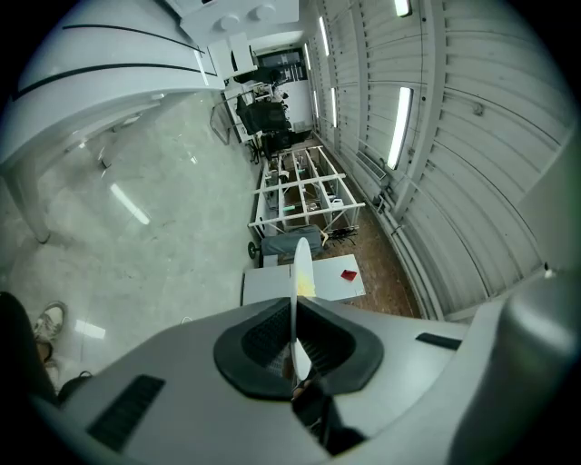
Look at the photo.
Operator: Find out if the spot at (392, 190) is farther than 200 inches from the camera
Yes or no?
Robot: No
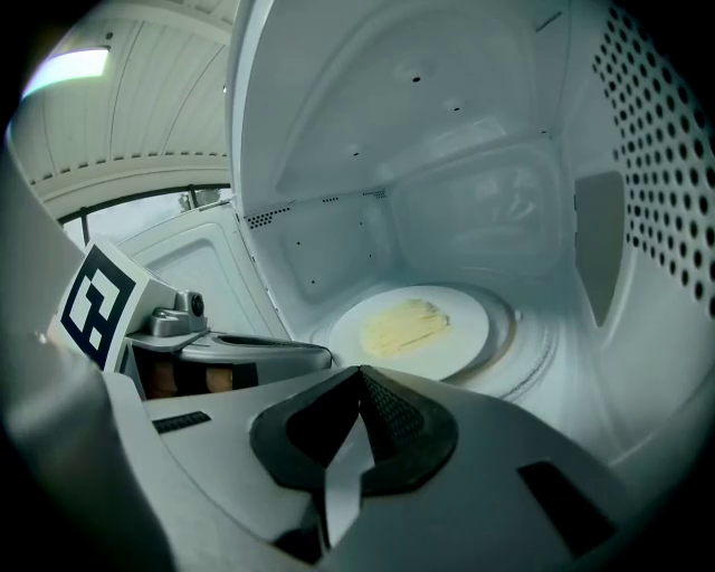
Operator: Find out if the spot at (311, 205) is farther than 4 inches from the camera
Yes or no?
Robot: Yes
